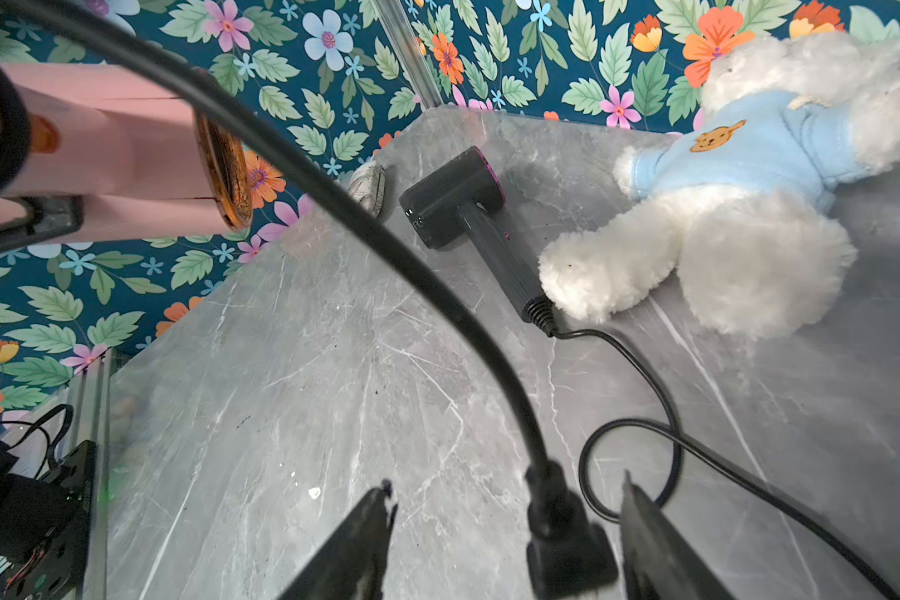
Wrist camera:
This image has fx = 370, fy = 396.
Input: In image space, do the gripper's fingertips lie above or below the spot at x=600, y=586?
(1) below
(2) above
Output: (2) above
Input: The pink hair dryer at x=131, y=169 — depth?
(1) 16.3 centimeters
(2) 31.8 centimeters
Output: (1) 16.3 centimeters
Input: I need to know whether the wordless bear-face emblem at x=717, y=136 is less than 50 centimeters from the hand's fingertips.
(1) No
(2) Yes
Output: (2) Yes
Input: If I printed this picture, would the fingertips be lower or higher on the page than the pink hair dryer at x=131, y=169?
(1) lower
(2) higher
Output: (1) lower
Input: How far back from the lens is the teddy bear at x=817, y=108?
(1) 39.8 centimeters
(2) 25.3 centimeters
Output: (2) 25.3 centimeters
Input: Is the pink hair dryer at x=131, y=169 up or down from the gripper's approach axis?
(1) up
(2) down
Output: (1) up
